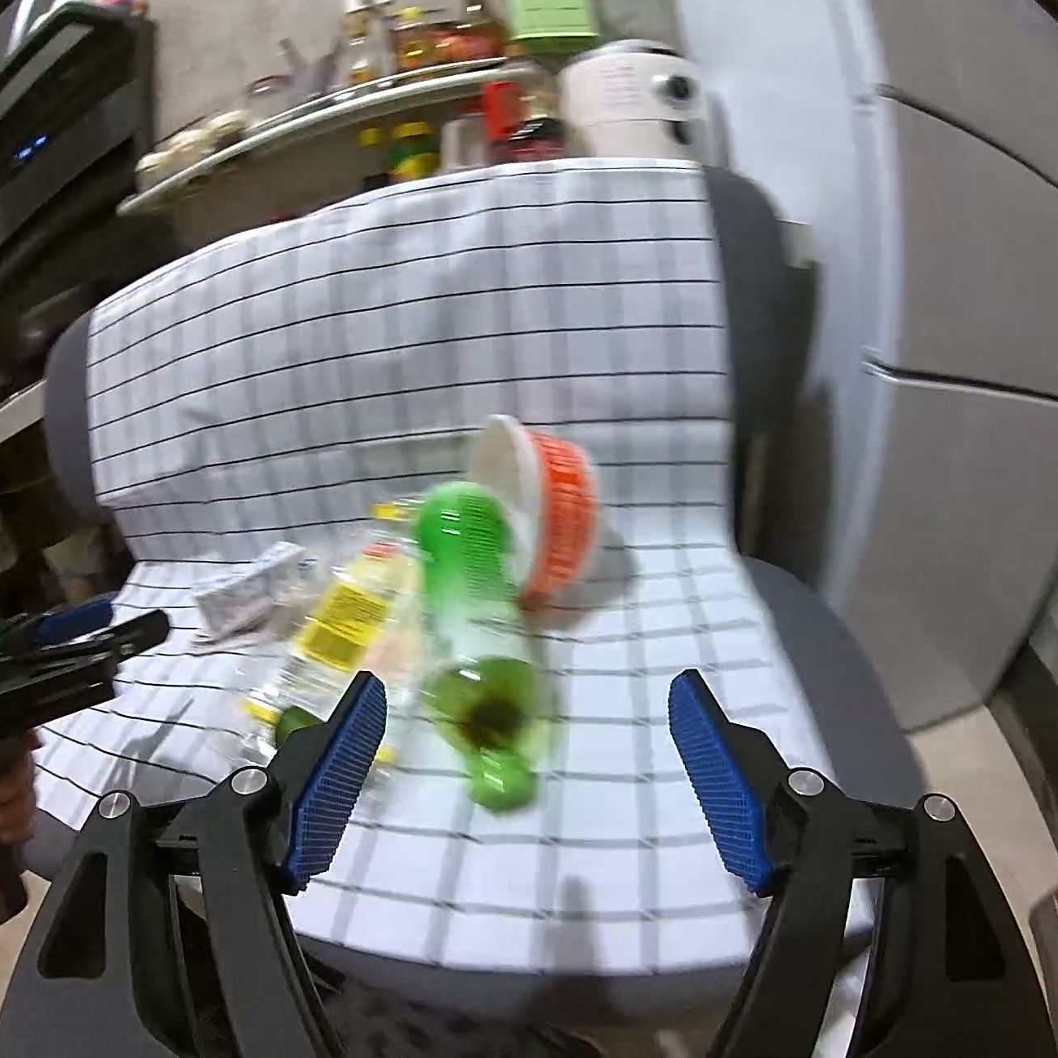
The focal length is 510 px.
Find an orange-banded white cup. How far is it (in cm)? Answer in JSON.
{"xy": [544, 477], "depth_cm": 32.5}
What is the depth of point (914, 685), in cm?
57.7
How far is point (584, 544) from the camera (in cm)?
34.9
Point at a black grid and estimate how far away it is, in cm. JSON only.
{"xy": [317, 366], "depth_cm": 39.8}
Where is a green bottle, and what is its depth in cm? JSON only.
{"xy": [485, 695], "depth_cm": 27.2}
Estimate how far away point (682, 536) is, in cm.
43.7
